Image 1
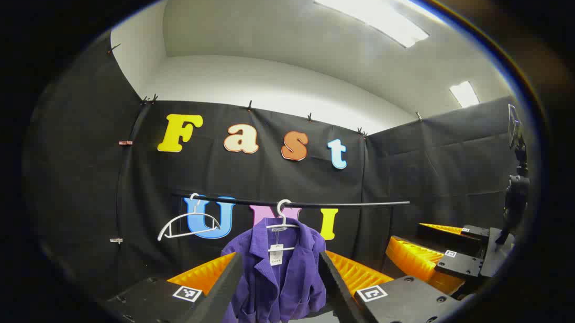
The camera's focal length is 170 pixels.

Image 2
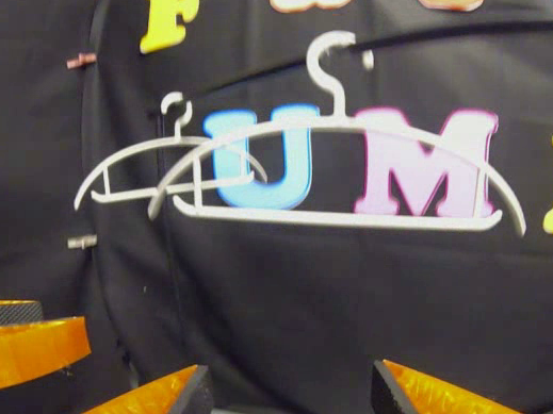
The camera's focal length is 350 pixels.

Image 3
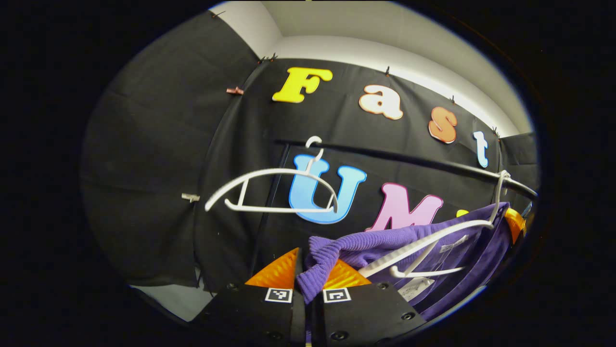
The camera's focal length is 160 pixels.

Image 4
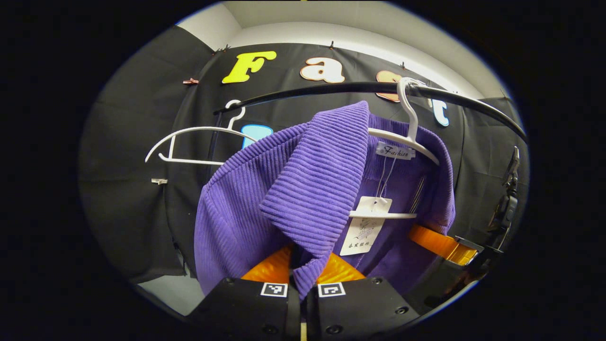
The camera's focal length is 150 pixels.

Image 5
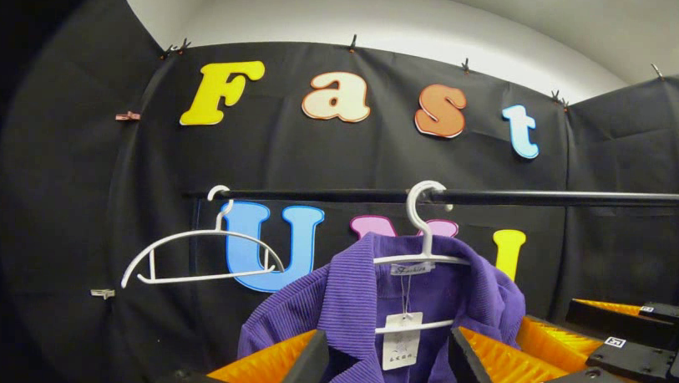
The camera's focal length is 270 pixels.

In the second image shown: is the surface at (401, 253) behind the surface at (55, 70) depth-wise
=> No.
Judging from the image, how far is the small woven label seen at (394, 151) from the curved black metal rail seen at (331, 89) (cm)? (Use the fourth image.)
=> 13.1 centimetres.
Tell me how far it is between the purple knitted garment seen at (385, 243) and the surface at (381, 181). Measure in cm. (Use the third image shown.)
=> 53.6 centimetres.
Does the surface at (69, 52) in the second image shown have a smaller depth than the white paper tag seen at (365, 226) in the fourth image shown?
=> No.
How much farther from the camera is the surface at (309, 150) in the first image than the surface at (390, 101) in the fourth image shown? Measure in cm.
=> 62.2 centimetres.
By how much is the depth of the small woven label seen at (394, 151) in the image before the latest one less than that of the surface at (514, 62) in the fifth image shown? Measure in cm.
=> 105.9 centimetres.
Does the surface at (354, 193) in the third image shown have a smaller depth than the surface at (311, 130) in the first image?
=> Yes.
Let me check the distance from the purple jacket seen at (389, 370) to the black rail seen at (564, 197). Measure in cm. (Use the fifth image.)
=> 30.9 centimetres.
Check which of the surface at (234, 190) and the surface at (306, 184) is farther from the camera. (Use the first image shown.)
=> The surface at (306, 184).
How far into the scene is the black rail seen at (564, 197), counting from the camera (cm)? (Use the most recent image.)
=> 20.1 centimetres.
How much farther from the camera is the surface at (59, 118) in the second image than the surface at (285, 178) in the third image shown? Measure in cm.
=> 17.4 centimetres.
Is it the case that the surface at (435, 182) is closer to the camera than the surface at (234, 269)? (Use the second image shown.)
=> Yes.
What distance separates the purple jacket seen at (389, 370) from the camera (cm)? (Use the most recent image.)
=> 25.8 centimetres.
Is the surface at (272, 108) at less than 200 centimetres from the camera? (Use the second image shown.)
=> Yes.
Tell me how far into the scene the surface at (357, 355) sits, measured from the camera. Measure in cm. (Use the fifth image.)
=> 19.2 centimetres.
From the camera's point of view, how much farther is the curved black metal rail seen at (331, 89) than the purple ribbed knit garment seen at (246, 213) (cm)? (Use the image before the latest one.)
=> 7.1 centimetres.
